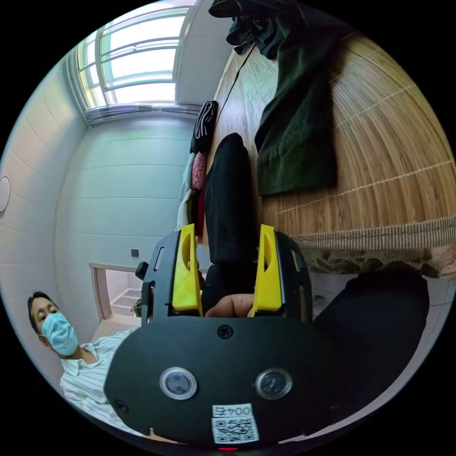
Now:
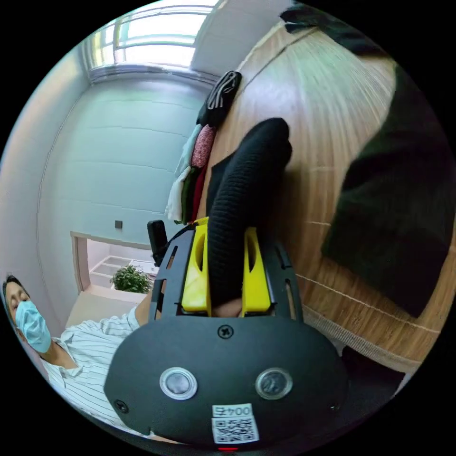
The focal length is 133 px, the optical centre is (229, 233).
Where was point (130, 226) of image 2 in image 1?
[146, 254]
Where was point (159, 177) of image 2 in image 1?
[166, 206]
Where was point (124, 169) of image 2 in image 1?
[134, 202]
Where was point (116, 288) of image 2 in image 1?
[137, 315]
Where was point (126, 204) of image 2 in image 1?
[139, 233]
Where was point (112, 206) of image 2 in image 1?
[126, 237]
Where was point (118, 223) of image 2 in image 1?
[134, 252]
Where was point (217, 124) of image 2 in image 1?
[207, 150]
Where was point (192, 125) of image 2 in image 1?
[187, 154]
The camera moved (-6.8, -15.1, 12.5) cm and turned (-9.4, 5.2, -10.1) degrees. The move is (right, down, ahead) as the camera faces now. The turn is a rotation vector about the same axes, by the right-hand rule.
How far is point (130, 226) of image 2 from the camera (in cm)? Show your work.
Match in image 1: (146, 254)
Lens distortion: too large to triangulate
Estimated depth: about 180.7 cm
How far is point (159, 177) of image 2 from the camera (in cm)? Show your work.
Match in image 1: (166, 206)
Lens distortion: too large to triangulate
Estimated depth: about 187.8 cm
